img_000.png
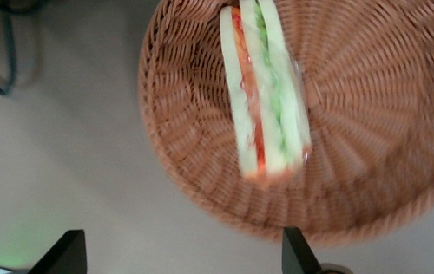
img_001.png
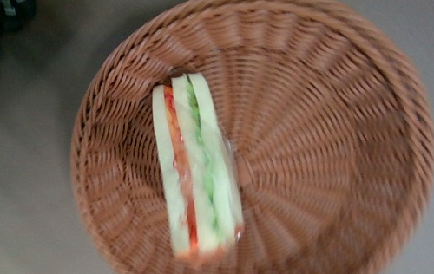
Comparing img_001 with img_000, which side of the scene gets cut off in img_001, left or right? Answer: Left.
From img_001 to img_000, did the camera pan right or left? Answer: Left.
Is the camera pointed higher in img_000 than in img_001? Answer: No.
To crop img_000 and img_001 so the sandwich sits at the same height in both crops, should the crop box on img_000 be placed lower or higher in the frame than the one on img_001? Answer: Higher.
